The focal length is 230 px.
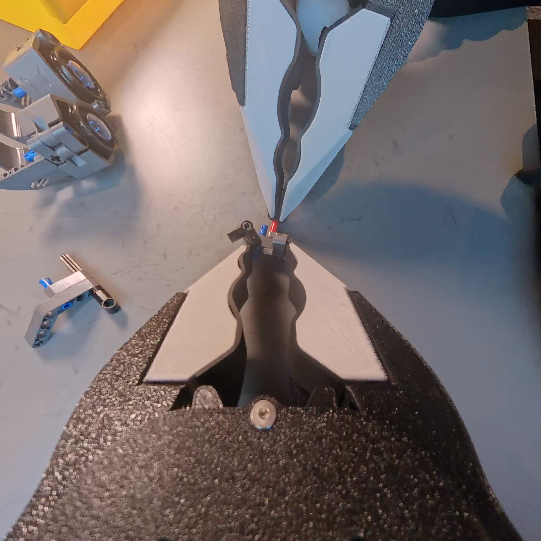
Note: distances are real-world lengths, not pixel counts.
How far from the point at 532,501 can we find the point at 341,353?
0.157 meters

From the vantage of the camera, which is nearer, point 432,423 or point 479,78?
point 432,423

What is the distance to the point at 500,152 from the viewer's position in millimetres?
169

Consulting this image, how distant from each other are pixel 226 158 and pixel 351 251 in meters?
0.115

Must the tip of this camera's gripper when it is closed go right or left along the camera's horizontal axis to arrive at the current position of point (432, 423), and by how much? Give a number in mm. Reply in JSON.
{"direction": "right", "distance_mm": 39}

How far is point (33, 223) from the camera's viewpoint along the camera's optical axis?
0.161 metres

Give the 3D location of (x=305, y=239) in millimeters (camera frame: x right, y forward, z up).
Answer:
(24, 156, 21)

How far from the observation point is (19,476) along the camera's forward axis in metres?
0.125

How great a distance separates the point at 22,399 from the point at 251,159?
0.211 metres

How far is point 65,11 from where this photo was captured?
166 mm

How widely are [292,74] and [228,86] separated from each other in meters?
0.102

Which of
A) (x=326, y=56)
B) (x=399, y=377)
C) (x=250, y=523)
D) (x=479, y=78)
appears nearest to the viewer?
(x=250, y=523)

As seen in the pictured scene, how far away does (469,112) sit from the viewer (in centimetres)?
17.8

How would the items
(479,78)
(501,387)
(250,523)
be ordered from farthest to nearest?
(479,78), (501,387), (250,523)

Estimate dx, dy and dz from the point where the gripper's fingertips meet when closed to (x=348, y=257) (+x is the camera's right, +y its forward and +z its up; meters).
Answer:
(0.053, 0.000, -0.006)

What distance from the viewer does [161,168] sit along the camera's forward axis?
17.1cm

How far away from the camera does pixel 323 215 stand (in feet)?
0.526

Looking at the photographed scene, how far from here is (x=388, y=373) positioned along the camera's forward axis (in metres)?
0.065

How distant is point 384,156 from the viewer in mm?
171

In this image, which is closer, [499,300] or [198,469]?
[198,469]

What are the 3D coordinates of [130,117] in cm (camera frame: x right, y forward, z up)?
(-11.3, 18.2, 12.3)

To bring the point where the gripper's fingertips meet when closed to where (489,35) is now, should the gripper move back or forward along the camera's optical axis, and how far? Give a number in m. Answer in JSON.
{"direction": "forward", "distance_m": 0.043}

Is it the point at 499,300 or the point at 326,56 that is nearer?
the point at 326,56

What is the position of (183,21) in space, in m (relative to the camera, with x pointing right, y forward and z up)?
(-0.079, 0.205, 0.225)

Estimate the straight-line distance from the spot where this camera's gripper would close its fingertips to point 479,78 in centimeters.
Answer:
22.5

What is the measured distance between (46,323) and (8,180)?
0.092 metres

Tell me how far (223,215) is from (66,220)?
112 mm
